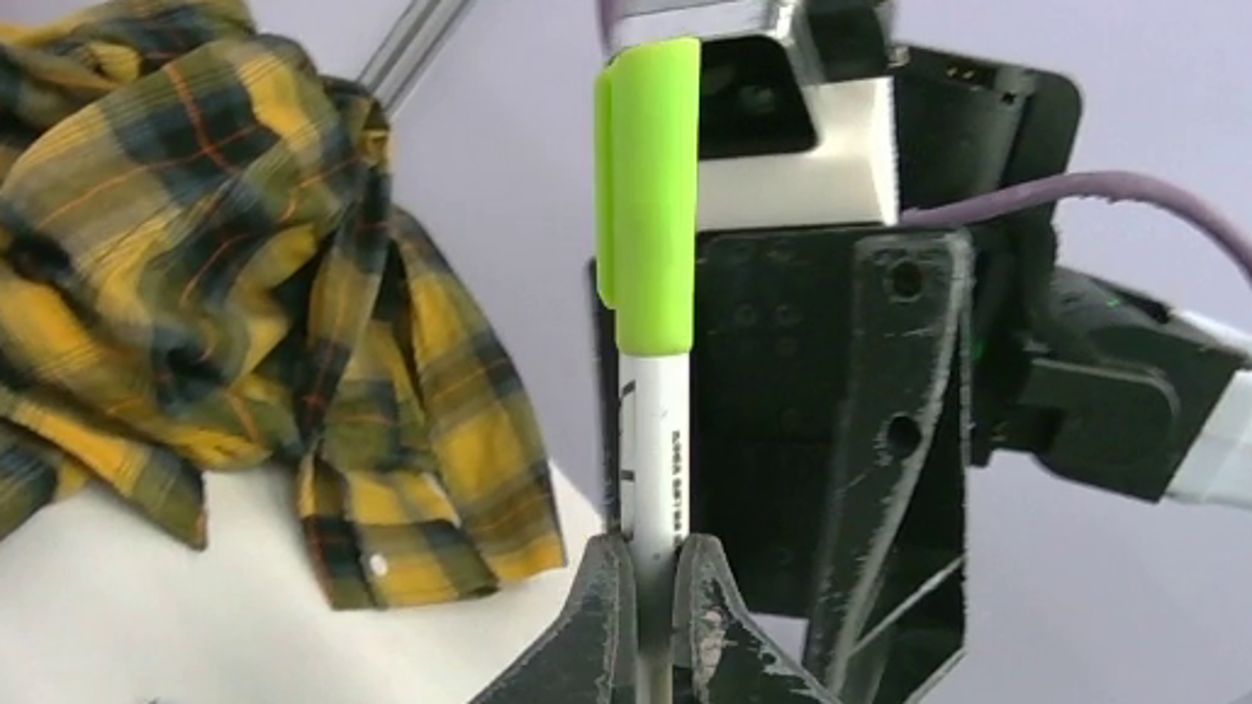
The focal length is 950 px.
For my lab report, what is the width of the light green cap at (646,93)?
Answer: 1.4cm
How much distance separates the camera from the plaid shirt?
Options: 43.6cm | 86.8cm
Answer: 43.6cm
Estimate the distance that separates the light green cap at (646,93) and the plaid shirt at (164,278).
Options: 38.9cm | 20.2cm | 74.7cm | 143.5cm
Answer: 38.9cm
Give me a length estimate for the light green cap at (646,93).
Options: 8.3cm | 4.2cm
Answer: 4.2cm
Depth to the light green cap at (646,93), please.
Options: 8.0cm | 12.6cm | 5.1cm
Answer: 12.6cm
